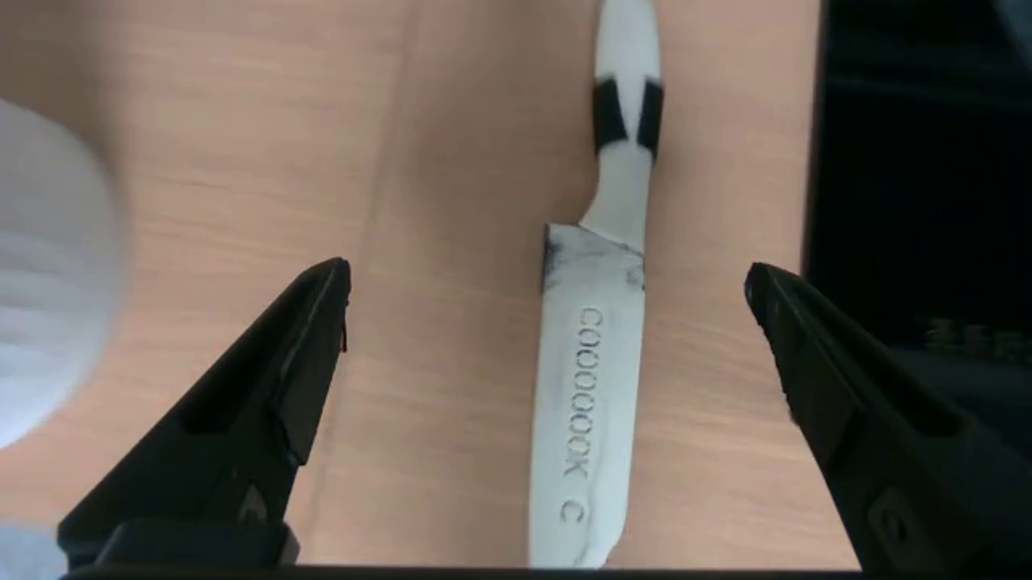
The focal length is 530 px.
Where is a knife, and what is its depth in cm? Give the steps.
Pixel: (592, 303)
Edges: (544, 279), (644, 288)
Apparent size = √((644 - 544)² + (288 - 279)²) = 100 px
Real size ≈ 4.7 cm
Distance = focal length × real size / apparent size = 530 × 4.7 / 100 = 24.9 cm
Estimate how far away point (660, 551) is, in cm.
23.6
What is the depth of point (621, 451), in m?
0.231
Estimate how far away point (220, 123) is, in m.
0.273
